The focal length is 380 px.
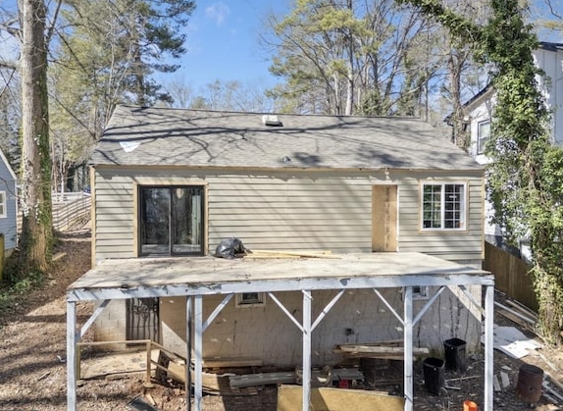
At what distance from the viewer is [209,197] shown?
9.16 m

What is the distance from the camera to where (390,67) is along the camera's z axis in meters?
23.8

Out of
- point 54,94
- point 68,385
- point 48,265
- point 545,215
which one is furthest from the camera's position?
point 54,94

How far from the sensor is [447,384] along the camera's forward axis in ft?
28.7

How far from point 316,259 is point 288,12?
18.7 meters

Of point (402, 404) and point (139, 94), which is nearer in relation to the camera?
point (402, 404)

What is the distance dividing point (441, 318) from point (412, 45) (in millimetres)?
18166

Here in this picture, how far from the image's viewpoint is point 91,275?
681cm

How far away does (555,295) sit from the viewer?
1003 cm

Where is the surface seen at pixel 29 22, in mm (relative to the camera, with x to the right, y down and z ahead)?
(-8186, -5973, 12331)

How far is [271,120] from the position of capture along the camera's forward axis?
11988 millimetres

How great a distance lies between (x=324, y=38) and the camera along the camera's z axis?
2264 cm

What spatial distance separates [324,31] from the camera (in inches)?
853

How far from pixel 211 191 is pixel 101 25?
1509 cm

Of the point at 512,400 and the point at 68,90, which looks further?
the point at 68,90

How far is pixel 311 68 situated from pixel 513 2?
14917mm

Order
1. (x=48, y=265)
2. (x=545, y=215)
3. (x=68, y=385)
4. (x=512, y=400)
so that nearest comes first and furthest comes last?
(x=68, y=385)
(x=512, y=400)
(x=545, y=215)
(x=48, y=265)

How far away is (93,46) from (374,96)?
16.4m

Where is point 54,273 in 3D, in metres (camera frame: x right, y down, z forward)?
(-8.13, 2.42, 13.62)

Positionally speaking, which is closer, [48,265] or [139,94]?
[48,265]

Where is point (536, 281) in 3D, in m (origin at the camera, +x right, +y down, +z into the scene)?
(7.02, 2.08, 10.37)

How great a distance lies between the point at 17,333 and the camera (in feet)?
30.8

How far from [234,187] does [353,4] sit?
59.9 feet
